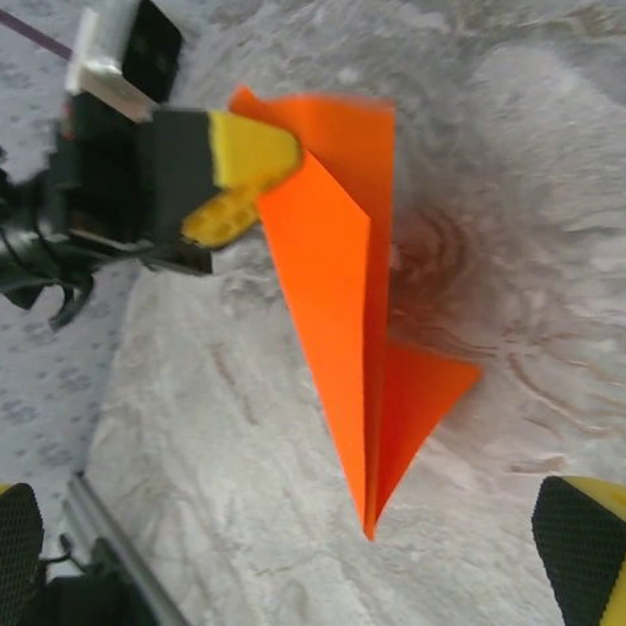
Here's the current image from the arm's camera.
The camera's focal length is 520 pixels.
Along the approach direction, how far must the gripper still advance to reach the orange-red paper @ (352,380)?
10cm or so.

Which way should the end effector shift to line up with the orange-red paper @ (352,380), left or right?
The answer is right.

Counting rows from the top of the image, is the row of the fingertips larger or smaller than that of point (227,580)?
The row number is smaller for the fingertips.

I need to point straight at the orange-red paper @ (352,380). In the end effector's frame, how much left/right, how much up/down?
The gripper should go 3cm to the right and 4cm down.

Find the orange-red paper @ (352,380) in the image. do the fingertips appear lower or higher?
In the image, the fingertips appear lower than the orange-red paper @ (352,380).

